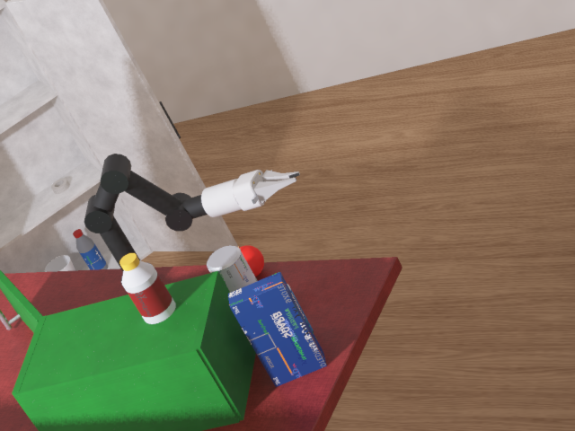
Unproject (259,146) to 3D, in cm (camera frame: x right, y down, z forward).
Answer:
(-9.6, -23.3, 486.3)

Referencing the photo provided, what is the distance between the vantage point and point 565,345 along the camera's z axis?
3515 mm

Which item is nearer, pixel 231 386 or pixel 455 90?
pixel 231 386

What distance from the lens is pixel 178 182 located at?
4.313 meters

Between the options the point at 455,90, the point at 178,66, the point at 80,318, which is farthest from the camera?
the point at 178,66

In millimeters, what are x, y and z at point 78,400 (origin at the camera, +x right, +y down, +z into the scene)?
(-346, 306, 2379)

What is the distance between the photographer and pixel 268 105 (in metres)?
5.062

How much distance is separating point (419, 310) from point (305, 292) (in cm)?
131.5

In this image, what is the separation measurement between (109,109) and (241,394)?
198.5cm

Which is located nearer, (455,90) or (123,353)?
(123,353)

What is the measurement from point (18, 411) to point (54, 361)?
10.94 inches

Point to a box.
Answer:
(277, 329)

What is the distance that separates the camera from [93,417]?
7.878ft

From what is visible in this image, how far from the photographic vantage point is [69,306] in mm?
2855

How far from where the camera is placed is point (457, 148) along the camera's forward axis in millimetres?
4372

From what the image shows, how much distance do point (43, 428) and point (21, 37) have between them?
2.008 metres

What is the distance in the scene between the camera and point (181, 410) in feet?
7.766

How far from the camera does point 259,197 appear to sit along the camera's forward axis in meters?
2.662
